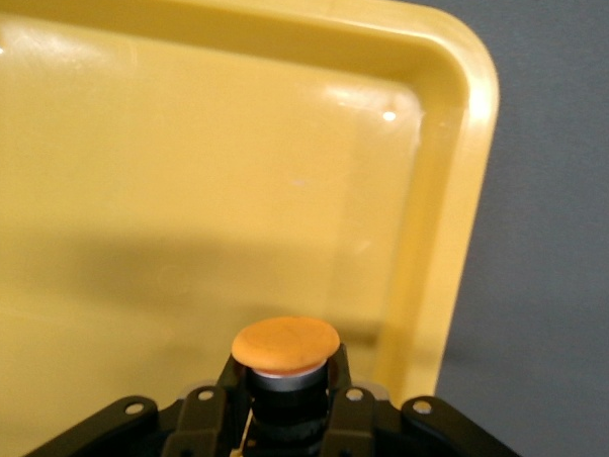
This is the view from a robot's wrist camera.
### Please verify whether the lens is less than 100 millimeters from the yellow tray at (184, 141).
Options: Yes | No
No

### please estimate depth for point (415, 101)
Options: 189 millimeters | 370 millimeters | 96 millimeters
189 millimeters

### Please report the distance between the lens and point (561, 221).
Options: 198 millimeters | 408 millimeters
198 millimeters

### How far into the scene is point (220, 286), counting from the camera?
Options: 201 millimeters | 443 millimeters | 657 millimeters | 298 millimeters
201 millimeters

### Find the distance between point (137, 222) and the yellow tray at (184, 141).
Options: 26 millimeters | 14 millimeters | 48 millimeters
48 millimeters

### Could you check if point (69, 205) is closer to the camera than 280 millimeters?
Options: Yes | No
Yes

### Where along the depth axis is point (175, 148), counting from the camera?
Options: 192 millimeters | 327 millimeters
192 millimeters

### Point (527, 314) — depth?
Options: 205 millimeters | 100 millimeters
205 millimeters

